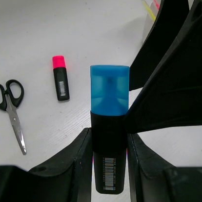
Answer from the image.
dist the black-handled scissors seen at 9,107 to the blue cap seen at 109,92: 320 millimetres
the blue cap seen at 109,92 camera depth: 121 millimetres
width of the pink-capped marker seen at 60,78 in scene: 26 millimetres
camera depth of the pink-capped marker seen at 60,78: 394 millimetres
